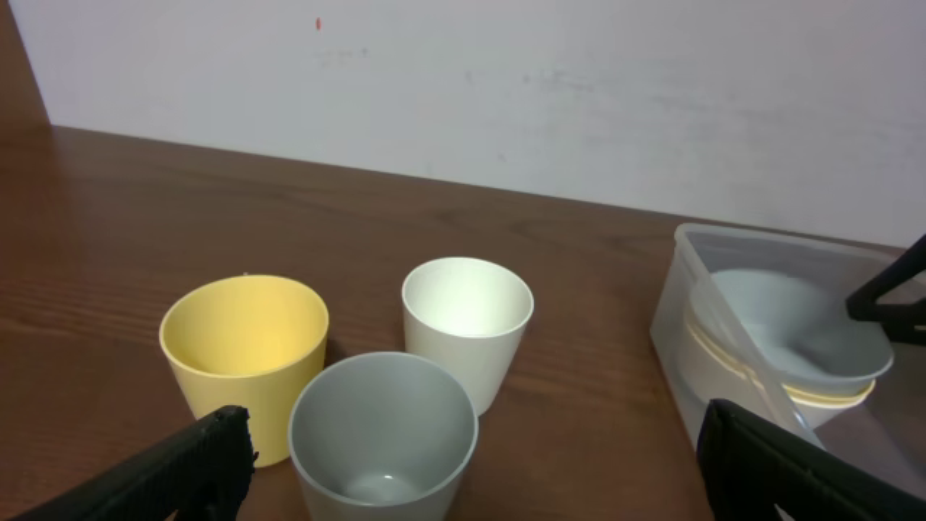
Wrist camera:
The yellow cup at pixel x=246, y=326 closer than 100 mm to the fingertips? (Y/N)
N.
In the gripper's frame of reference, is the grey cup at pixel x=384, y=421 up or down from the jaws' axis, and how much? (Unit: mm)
108 down
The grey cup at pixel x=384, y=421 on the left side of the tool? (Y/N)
Y.
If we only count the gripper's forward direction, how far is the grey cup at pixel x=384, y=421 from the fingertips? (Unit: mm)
109
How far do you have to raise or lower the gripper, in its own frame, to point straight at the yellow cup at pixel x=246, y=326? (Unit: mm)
79 down
